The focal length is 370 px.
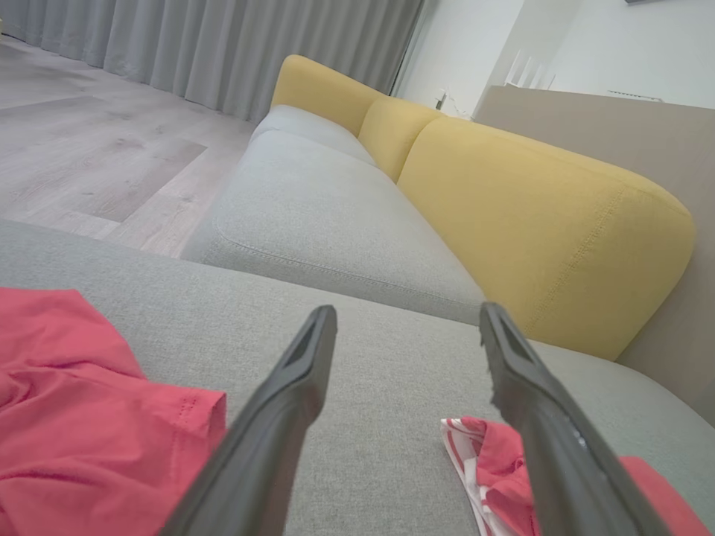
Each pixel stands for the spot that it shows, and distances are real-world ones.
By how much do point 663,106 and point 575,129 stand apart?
0.298 m

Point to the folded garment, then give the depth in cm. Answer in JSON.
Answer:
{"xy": [494, 462], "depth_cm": 22.8}

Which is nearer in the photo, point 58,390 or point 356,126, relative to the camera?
point 58,390

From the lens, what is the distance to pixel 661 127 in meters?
0.817

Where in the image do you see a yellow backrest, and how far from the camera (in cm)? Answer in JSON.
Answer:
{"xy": [547, 222], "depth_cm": 68.5}

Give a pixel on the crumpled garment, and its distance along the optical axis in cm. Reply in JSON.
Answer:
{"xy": [41, 416], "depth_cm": 17.1}

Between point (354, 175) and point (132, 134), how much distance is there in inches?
54.75

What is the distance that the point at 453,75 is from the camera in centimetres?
215.4

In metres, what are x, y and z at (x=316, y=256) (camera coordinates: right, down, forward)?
(-0.064, -0.018, 0.605)

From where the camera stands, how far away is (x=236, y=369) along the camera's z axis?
0.904ft

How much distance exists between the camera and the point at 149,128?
2.148m

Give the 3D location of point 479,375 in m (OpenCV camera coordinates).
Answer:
(0.129, 0.115, 0.370)

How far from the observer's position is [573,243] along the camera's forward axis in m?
0.625

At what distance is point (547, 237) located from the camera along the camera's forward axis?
0.675m

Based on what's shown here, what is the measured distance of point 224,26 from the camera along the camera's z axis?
10.252ft

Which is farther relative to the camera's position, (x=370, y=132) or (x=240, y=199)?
(x=370, y=132)

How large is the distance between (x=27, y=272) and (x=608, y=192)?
784 millimetres

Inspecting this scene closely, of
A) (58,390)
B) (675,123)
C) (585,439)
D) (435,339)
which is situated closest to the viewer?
(585,439)

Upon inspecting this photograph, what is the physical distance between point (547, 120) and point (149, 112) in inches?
92.20

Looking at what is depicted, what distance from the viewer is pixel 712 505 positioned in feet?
1.006
